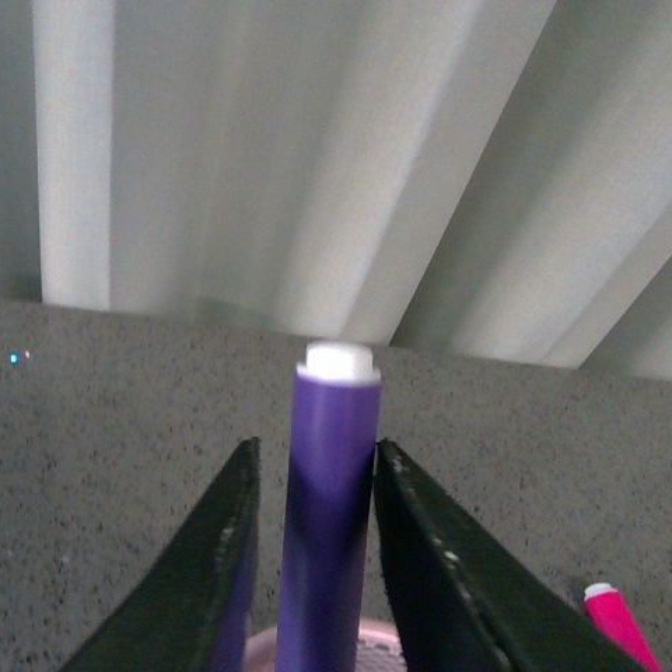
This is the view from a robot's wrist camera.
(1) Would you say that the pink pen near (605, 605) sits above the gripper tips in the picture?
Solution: No
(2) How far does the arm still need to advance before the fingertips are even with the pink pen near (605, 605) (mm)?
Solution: ~83 mm
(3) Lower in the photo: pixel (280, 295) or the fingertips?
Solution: The fingertips
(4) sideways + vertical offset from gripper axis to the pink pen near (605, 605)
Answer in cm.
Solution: Right by 15.0 cm, then down by 16.3 cm
